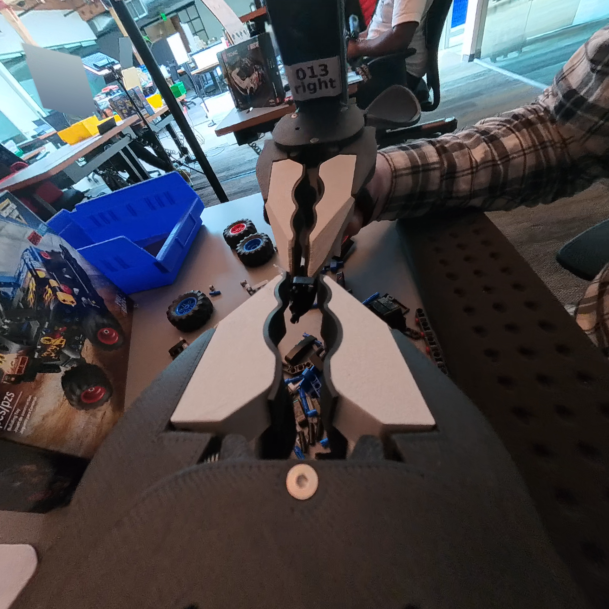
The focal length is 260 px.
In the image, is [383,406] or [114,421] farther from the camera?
[114,421]

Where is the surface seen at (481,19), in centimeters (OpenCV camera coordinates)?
(190.3, -306.2, 274.5)

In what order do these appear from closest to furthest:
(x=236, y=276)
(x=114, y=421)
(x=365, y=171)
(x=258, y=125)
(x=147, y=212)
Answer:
1. (x=365, y=171)
2. (x=114, y=421)
3. (x=236, y=276)
4. (x=147, y=212)
5. (x=258, y=125)

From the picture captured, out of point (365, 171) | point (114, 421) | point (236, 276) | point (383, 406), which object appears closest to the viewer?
point (383, 406)

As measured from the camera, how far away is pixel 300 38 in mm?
164

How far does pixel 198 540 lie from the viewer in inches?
1.65

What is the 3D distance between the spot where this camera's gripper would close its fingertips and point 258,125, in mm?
1598

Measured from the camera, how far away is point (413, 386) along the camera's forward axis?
7.2 cm

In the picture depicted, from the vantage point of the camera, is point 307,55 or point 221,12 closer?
point 307,55

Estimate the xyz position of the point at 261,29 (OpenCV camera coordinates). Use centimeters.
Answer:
(-34.3, -217.5, 202.2)

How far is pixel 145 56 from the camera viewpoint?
103.8 centimetres

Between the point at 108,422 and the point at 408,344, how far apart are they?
0.305 metres

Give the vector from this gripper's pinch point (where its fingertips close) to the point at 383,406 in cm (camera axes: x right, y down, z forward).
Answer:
(2.1, 4.2, -8.5)

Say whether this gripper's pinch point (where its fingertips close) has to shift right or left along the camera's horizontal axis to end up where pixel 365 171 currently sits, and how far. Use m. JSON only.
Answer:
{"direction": "right", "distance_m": 0.041}

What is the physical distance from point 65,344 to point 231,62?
1.736 m

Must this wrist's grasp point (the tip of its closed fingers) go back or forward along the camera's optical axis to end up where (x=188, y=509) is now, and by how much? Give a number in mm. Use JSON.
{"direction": "back", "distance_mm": 106}

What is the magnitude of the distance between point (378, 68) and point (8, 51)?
22.672ft

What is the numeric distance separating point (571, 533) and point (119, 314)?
46.9 cm

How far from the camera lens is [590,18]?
260.3 cm

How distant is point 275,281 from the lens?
0.401 ft

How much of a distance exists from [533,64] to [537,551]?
3963mm

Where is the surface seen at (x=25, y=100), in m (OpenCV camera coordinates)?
(-4.911, -3.592, 4.503)

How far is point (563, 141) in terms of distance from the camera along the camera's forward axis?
256 millimetres

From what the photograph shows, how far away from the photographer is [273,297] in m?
0.112

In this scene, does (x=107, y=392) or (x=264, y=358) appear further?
(x=107, y=392)

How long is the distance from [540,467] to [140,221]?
0.678 m

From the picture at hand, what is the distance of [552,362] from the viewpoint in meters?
0.179
